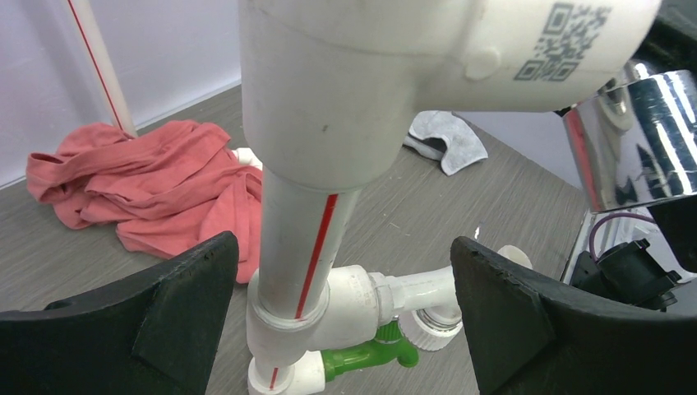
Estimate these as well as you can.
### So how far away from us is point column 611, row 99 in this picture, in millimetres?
82 mm from the camera.

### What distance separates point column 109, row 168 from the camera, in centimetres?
Roughly 46.7 cm.

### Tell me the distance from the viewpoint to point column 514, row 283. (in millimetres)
About 92 mm from the camera.

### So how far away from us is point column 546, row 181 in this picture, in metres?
Roughly 0.742 m.

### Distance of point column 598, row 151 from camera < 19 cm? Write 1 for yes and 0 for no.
1

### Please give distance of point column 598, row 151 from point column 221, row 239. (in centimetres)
About 12.1 cm.

